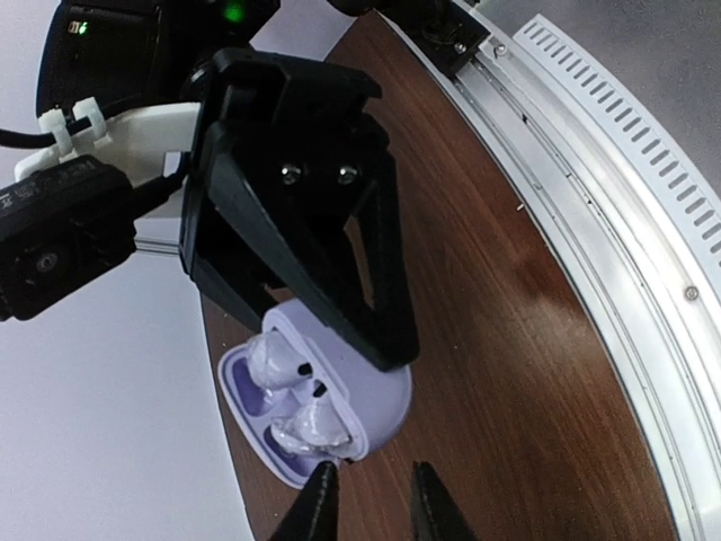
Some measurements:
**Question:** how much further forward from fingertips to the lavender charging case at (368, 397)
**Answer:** 0.4 inches.

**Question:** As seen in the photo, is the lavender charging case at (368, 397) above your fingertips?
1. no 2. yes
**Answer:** 2

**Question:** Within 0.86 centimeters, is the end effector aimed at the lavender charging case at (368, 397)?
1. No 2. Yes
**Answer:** 1

